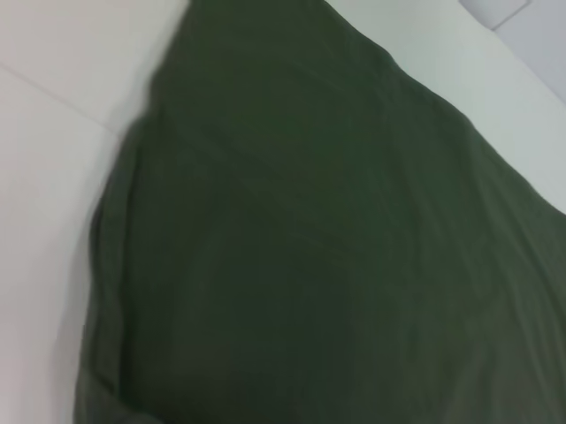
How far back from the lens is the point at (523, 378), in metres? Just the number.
0.400
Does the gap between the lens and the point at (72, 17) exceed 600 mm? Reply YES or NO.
NO
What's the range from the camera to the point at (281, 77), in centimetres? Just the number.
38.6
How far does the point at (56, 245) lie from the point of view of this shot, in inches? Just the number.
8.8
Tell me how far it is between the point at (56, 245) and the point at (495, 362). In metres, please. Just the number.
0.309
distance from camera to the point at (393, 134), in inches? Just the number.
17.9
